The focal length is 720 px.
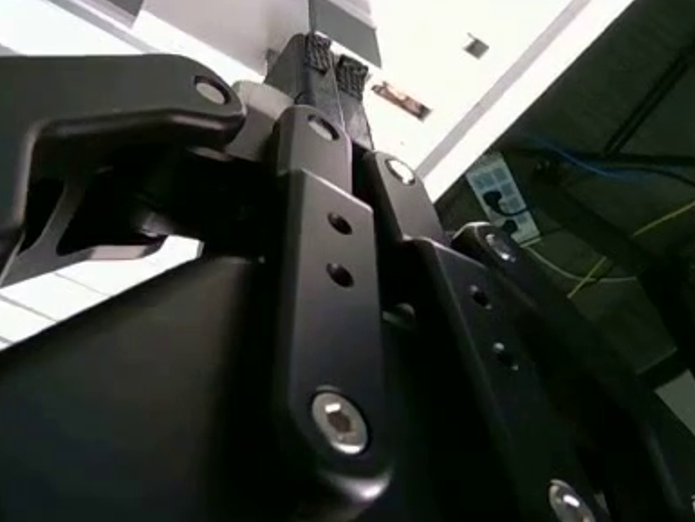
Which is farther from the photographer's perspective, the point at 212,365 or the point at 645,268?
the point at 645,268

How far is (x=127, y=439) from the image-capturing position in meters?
0.065

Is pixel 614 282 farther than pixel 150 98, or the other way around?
pixel 614 282

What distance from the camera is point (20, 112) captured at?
0.084 metres

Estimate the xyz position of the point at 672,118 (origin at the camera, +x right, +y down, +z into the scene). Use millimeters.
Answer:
(582, -259, 1368)

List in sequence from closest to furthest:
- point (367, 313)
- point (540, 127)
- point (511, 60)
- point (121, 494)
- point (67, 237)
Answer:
point (121, 494) < point (367, 313) < point (67, 237) < point (511, 60) < point (540, 127)

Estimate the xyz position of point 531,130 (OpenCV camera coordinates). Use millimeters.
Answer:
(332, -238, 1356)

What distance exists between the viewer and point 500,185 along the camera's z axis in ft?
4.673

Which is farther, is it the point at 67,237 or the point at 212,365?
the point at 67,237

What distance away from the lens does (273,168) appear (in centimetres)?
11.2

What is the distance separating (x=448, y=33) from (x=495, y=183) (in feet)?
3.644

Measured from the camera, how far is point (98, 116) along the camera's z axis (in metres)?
0.093

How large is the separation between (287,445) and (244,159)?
6.1 centimetres

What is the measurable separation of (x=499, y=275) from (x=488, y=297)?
0.015m

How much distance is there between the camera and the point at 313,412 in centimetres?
7.2

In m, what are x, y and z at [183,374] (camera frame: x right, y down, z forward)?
(-0.018, 0.012, 0.075)

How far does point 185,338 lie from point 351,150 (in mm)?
60

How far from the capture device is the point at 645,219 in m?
1.530

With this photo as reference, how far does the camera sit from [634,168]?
4.681 feet

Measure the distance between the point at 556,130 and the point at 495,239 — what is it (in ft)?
4.249

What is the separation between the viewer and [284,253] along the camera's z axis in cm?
9.1

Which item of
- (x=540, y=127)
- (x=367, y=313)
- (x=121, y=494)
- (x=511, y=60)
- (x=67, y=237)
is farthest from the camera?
(x=540, y=127)

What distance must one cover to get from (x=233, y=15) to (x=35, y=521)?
0.292 m
